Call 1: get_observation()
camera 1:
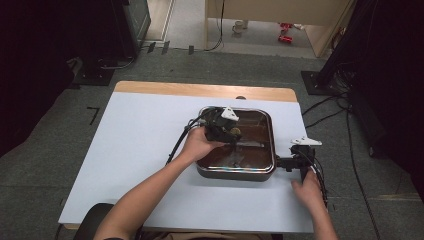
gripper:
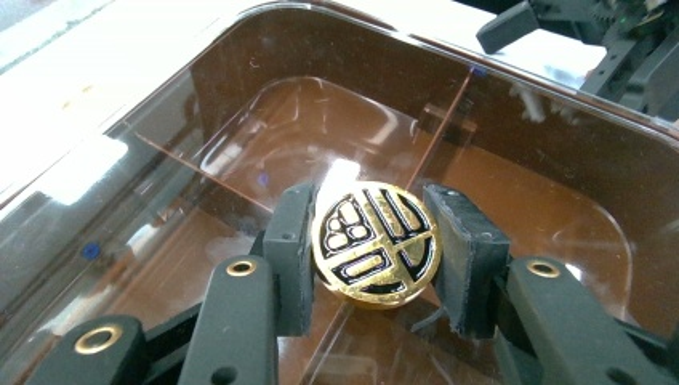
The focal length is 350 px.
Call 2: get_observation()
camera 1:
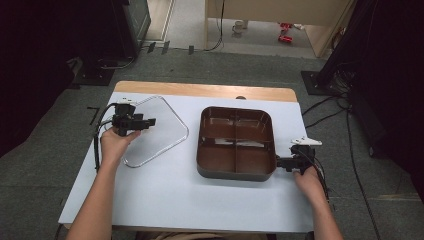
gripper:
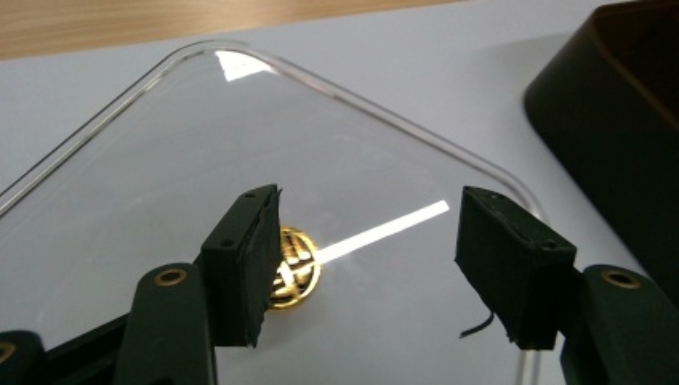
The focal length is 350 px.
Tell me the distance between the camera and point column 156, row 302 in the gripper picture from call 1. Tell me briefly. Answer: Somewhere near 17.1 cm.
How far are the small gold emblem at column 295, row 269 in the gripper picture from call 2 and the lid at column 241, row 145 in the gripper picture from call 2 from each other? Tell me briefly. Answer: roughly 8.0 cm
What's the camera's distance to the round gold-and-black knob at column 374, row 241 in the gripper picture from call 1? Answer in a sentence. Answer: The depth is 9.0 cm.
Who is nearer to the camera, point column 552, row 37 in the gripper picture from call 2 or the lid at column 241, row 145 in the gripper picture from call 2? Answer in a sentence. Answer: It looks like the lid at column 241, row 145 in the gripper picture from call 2 is nearer.
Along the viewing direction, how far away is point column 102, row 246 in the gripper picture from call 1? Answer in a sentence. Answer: That's 17.8 cm.
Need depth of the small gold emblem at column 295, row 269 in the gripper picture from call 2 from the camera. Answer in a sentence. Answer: That's 15.9 cm.
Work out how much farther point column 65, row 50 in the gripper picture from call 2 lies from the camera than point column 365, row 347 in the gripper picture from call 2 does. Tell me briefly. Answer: Close to 4.9 cm.
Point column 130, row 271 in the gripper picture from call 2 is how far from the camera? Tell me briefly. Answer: Roughly 15.5 cm.
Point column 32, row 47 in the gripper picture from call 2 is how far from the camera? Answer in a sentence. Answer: Point column 32, row 47 in the gripper picture from call 2 sits about 20.4 cm away.
